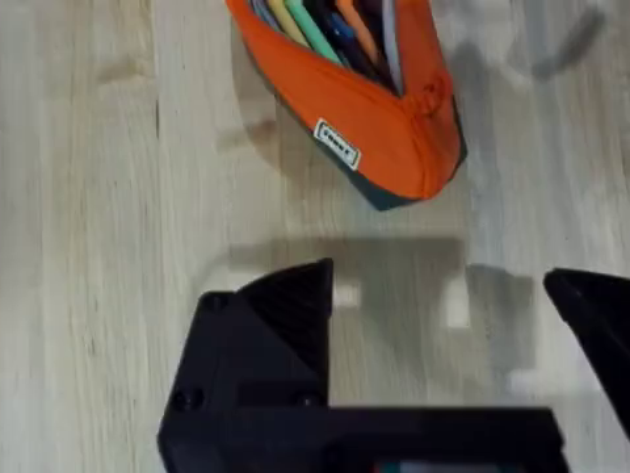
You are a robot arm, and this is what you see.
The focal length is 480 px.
(1) Estimate the distance that separates the open orange bag near (351, 97) and point (160, 20). Measure in metres. Just the number.
Solution: 0.197
(2) Is the open orange bag near (351, 97) in excess of 0.15 m from the lens? Answer yes or no.
Solution: Yes.
(3) Depth to point (160, 20), please. Measure in metres. Just the number.
Solution: 0.377
(4) distance from camera to point (134, 306) (metres)? Just the number.
Solution: 0.355
